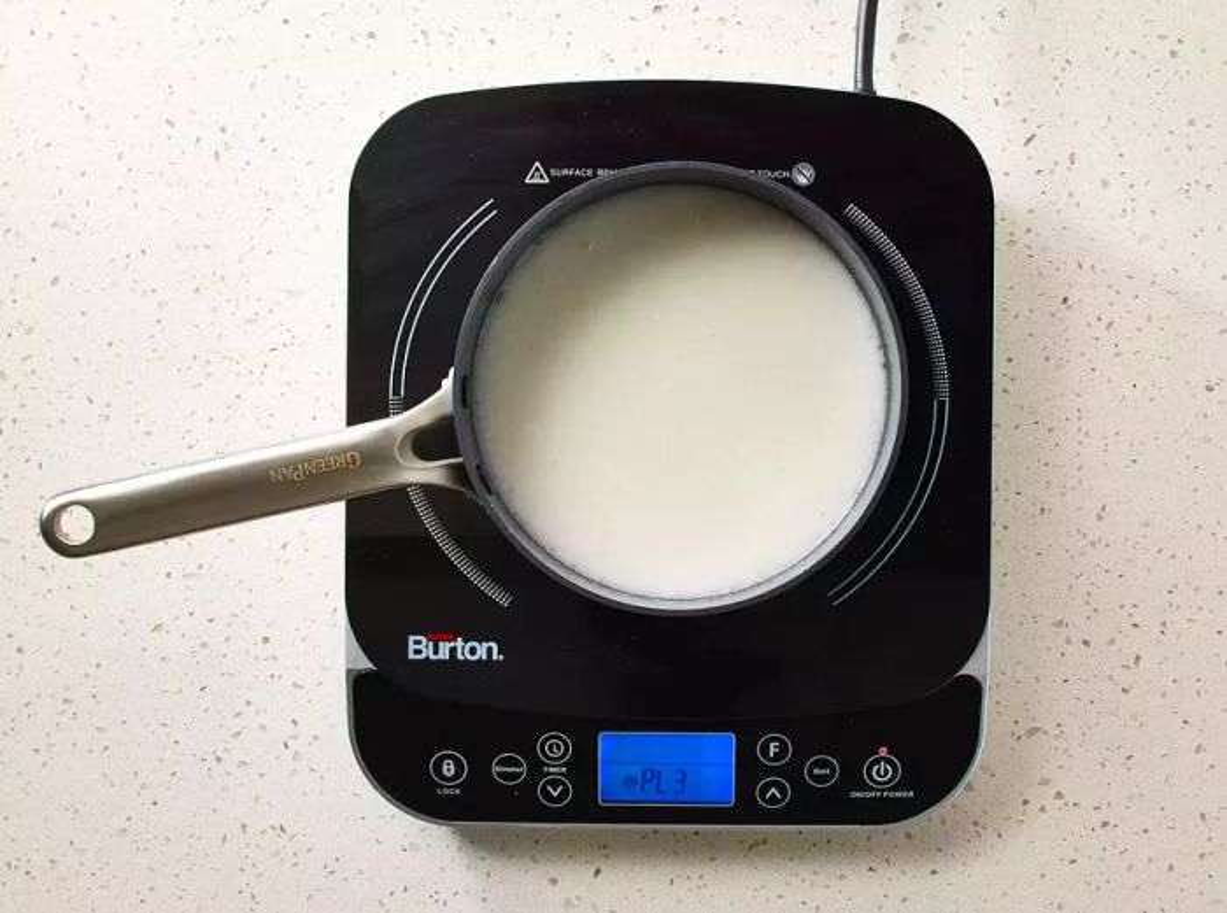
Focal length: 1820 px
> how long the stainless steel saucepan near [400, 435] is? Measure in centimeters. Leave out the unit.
36.6
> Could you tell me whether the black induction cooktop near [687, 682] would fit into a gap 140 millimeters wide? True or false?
False
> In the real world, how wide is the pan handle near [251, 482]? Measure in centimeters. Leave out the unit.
2.6
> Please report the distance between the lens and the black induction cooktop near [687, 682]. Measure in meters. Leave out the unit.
0.831
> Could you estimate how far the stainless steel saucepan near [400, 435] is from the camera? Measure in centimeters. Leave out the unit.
77.7
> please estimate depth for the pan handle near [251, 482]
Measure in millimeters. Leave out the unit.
760
